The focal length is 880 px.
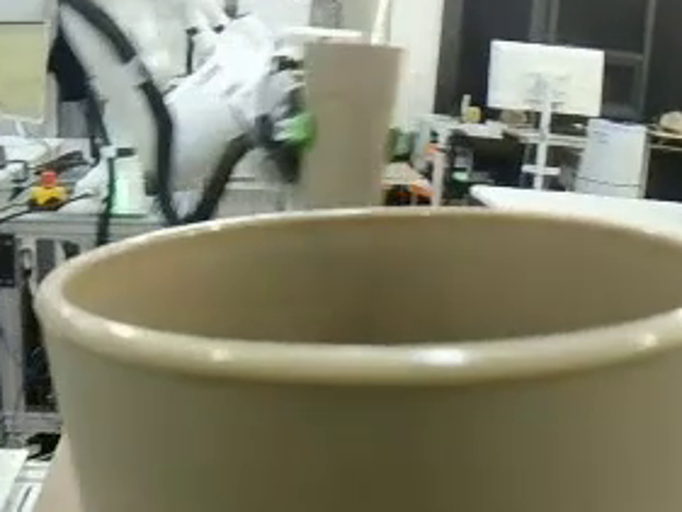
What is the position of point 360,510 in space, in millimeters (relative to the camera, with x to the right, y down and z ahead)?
(2, 20, 66)

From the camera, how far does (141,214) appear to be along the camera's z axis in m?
2.337

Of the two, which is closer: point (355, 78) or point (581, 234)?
point (581, 234)

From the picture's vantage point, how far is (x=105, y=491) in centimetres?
7.7

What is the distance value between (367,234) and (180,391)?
0.068 metres

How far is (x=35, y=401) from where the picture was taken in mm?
2532

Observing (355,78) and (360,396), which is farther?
(355,78)

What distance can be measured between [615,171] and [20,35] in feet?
10.349

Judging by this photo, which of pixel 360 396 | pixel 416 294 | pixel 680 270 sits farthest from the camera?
pixel 416 294

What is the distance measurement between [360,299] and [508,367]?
6.8cm

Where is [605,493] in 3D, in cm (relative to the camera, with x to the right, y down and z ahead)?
(2.2, 2.0, 6.9)

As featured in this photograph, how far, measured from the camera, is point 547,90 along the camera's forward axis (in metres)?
4.839

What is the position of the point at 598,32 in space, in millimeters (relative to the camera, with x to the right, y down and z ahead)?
(1809, -1602, 5853)

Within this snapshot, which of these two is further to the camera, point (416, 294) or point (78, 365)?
point (416, 294)

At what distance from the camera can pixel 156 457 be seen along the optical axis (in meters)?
0.071

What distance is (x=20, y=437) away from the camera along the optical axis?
2490 millimetres

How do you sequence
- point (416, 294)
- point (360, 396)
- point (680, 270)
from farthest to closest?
point (416, 294), point (680, 270), point (360, 396)

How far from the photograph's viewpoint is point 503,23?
5836 millimetres

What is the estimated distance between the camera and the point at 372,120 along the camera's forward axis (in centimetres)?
68.5

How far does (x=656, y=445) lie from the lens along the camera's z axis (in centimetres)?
7.1

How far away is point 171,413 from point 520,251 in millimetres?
71

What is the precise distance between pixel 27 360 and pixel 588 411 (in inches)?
106.29

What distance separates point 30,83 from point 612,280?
10.658 feet
